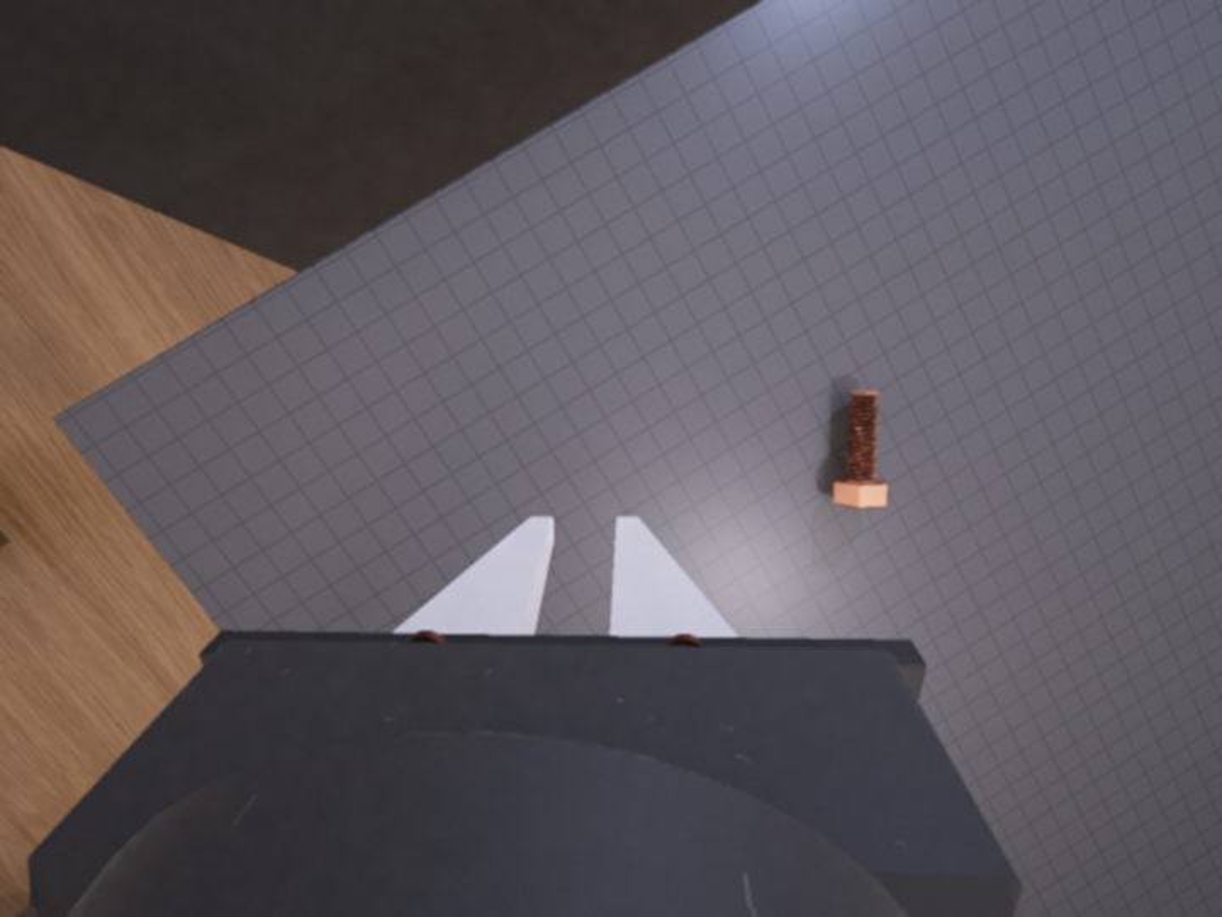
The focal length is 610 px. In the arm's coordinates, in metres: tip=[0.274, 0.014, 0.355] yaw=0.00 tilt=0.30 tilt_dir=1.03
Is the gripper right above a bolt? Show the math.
Bolt: pixel (861, 457)
Where the gripper would land: (549, 424)
Offset right in the image ≈ 0.199 m
Offset up in the image ≈ -0.022 m
Image right, in the arm's axes = (cos(yaw), sin(yaw)) = (cos(0.00), sin(0.00)) = (1.000, 0.000)
Image up, in the arm's axes = (-sin(yaw), cos(yaw)) = (0.000, 1.000)
Move = offset right · image right + offset up · image up = 0.199 · (1.000, 0.000) + (-0.022) · (0.000, 1.000) = (0.199, -0.022) m
New position = tip + move = (0.274, 0.014) + (0.199, -0.022) = (0.473, -0.008) m
Length of the move = √(0.199² + (-0.022)²) = 0.200 m
Lined up (within 0.02 m)? 0.200 ≥ 0.02, so no
